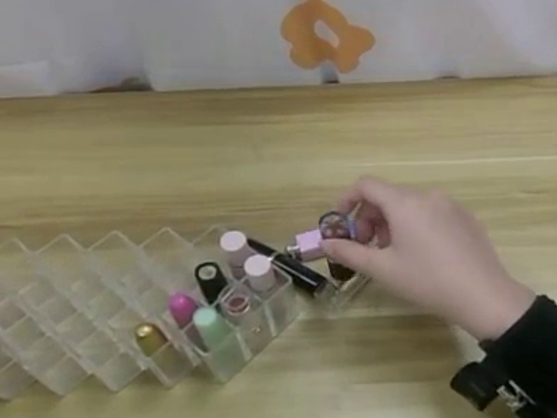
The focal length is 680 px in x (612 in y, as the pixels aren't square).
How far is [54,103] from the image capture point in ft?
2.440

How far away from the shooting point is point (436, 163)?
62.7cm

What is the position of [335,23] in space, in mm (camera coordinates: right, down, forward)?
(55, -198, 638)

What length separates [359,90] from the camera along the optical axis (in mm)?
708

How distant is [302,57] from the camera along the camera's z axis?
2.244ft

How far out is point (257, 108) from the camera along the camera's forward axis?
27.48 inches

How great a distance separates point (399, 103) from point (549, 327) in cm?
36.1

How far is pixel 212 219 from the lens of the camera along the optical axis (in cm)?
60.9

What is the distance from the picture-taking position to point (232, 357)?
1.672 ft

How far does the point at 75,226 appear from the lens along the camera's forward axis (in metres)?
0.620

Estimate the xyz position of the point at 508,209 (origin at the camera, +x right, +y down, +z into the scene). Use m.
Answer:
(0.204, 0.001, 0.584)

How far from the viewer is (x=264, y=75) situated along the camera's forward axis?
2.331ft

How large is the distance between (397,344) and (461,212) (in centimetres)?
15.7

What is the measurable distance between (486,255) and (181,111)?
1.282 ft

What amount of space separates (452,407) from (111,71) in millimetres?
499

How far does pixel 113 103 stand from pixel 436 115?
0.334m

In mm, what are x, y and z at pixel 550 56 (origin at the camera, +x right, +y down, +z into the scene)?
(289, -179, 678)
